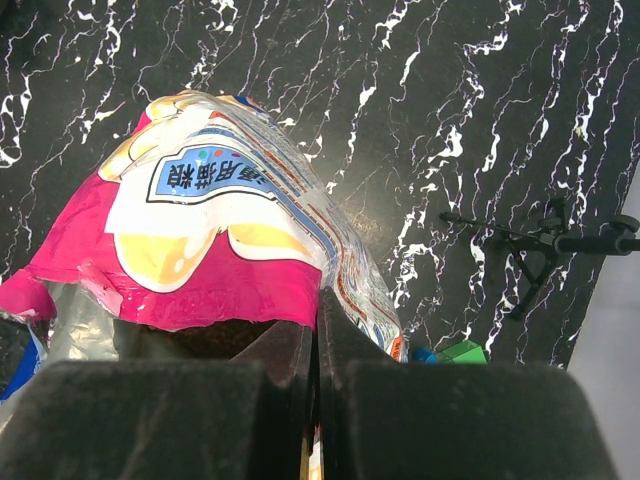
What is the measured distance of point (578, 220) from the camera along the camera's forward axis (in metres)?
0.518

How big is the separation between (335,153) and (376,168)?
53 millimetres

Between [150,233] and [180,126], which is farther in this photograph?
[180,126]

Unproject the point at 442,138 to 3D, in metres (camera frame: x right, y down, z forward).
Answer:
(0.152, -0.131, 0.487)

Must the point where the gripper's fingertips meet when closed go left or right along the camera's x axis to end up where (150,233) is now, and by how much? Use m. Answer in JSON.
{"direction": "left", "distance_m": 0.068}

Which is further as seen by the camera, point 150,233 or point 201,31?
point 201,31

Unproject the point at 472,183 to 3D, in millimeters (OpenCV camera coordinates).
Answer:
(192, -76, 494)

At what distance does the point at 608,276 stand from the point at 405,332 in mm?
295

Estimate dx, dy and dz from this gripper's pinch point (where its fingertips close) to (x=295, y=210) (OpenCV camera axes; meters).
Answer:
(-0.009, -0.033, 0.009)

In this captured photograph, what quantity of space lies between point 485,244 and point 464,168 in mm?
100

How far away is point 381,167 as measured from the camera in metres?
0.475

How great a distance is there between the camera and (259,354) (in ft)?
0.273

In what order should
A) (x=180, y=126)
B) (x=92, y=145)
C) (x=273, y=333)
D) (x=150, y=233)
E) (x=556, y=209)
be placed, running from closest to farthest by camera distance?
(x=273, y=333) < (x=150, y=233) < (x=180, y=126) < (x=92, y=145) < (x=556, y=209)

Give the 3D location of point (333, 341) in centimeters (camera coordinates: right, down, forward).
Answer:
(0.3, 2.3, 9.1)

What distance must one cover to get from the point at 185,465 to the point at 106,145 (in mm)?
473

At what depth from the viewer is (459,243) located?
0.491 meters

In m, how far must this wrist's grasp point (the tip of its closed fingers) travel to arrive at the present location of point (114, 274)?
0.082

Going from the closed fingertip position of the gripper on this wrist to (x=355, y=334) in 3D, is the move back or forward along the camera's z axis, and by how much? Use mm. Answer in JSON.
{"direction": "back", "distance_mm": 53}

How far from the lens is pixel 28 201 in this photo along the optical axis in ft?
1.361

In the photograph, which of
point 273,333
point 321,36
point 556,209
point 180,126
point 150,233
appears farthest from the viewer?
point 556,209

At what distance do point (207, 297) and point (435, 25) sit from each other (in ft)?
1.604

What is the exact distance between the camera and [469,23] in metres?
0.492

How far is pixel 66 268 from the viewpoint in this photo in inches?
6.29

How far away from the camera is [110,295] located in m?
0.152

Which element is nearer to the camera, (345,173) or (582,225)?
(345,173)

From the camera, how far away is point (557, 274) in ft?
1.684

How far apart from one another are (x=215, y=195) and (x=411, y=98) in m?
0.390
